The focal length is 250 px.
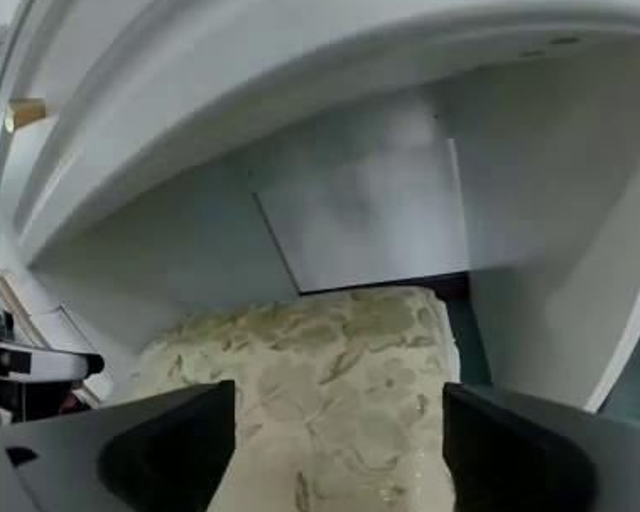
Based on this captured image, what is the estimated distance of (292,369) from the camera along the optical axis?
177mm

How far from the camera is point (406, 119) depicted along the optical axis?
549 millimetres

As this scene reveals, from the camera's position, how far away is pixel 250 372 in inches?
7.37

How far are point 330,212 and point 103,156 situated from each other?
2.138ft

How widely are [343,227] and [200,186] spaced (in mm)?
405

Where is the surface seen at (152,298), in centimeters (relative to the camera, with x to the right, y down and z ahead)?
(-31.0, 7.6, 42.7)

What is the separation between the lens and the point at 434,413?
0.119 m

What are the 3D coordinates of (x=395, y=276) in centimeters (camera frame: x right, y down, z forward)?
(24.2, 6.4, 79.2)

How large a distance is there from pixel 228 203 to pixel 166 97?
620mm

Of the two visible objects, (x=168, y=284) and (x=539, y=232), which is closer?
(x=539, y=232)

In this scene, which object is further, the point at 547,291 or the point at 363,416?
the point at 547,291

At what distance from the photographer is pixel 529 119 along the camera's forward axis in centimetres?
16.9

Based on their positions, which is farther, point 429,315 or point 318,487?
point 429,315

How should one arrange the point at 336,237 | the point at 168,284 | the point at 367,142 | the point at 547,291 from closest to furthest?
the point at 547,291, the point at 168,284, the point at 367,142, the point at 336,237

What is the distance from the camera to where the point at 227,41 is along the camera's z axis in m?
0.070

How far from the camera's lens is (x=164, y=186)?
48.3cm

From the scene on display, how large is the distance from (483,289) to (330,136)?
1.723ft

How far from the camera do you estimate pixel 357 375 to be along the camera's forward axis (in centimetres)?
15.4

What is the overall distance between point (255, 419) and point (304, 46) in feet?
0.625

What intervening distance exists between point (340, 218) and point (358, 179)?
0.129 m

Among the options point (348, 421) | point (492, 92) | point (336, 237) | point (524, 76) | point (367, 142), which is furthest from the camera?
point (336, 237)

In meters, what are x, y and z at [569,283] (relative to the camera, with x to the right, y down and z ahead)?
(0.204, 0.020, 0.157)

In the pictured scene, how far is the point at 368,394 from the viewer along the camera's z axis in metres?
0.140
